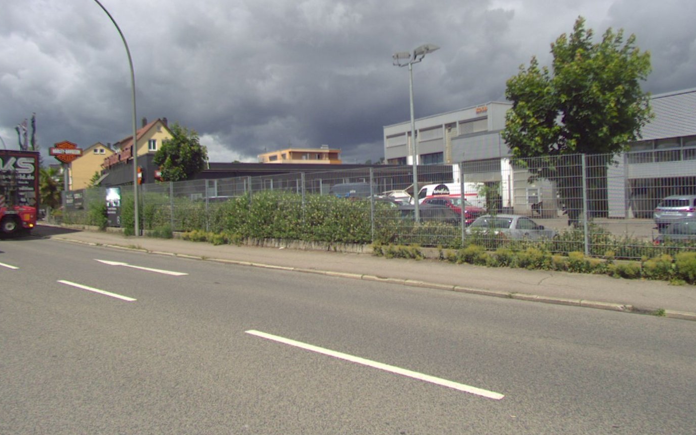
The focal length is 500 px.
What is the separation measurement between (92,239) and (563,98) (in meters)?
18.8

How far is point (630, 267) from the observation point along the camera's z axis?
8.59 metres

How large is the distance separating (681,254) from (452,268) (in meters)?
3.90

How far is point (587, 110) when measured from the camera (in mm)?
10568

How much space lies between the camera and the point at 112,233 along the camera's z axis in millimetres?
23261

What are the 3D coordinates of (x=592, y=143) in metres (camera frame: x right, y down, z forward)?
(5.37, -1.58, 11.09)

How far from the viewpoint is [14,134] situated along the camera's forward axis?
41.8m

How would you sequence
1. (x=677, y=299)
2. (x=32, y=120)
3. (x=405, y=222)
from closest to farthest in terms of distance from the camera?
(x=677, y=299) → (x=405, y=222) → (x=32, y=120)

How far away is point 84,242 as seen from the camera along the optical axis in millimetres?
19861

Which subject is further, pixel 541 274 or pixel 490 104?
pixel 490 104

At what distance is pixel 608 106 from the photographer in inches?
414

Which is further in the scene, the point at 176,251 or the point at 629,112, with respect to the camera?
the point at 176,251

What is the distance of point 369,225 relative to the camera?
41.8 ft

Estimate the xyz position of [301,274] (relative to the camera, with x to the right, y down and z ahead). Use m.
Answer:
(-0.98, 1.17, 10.69)

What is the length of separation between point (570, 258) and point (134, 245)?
14.3 m

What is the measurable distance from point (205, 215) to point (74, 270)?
6.41m

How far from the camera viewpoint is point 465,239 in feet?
36.3

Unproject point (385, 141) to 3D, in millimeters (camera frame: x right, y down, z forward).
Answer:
(5503, -10785, 73341)

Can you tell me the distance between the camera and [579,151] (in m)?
11.1

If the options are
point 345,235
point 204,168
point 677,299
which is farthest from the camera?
point 204,168

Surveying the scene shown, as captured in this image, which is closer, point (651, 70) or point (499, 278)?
point (499, 278)

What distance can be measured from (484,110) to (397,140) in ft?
54.8

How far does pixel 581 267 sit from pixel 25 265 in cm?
1272
